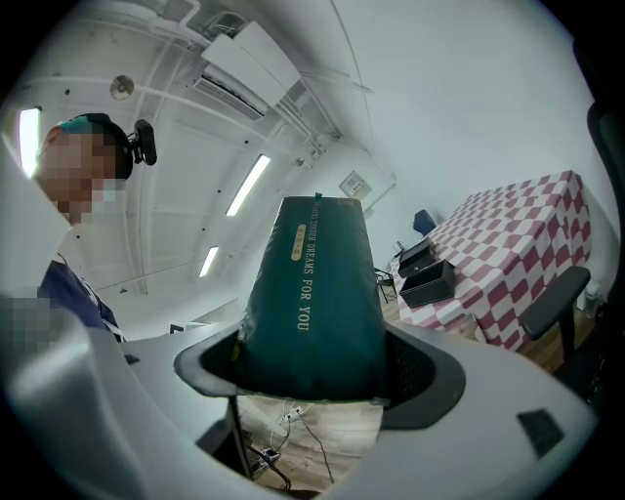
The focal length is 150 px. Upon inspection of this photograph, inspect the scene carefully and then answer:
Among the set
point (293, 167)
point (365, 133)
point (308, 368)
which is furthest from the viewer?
point (293, 167)

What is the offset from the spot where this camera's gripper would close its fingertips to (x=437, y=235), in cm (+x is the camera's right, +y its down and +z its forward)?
(96.1, -14.8, 80.5)

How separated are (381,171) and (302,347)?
127.50 inches

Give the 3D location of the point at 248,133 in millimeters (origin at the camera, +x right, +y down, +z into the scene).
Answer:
(-1009, -1841, 1892)

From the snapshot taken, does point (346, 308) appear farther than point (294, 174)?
No

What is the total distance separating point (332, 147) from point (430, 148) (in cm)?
235.1

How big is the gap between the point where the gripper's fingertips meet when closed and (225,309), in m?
5.65

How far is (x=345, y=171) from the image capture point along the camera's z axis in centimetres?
283.6

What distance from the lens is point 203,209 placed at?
2473 millimetres

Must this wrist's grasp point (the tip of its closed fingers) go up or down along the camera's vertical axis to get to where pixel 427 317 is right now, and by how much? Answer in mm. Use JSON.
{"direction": "down", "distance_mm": 197}

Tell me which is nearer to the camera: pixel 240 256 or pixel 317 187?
pixel 317 187

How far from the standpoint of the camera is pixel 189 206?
2.19 m

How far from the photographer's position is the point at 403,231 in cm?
261.7

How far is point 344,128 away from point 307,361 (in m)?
3.33

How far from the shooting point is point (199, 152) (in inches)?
64.56

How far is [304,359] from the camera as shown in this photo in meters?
0.06

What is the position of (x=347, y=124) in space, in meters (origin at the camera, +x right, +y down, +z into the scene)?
(0.612, -2.144, 2.067)

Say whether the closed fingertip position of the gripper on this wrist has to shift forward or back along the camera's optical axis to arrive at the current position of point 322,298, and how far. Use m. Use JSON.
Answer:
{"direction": "back", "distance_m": 0.021}

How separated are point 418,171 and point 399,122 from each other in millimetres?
747

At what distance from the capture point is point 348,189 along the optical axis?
2.89 meters

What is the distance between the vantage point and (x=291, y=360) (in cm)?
6.4

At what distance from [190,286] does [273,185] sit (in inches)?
146.94

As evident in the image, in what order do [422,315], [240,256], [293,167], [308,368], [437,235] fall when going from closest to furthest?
[308,368] < [422,315] < [437,235] < [293,167] < [240,256]

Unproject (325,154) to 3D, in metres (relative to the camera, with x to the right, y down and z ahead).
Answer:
(0.307, -2.060, 2.914)

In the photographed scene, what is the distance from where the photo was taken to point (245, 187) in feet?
6.82

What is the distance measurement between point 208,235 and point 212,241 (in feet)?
0.84

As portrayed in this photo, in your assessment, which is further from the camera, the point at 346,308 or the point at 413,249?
the point at 413,249
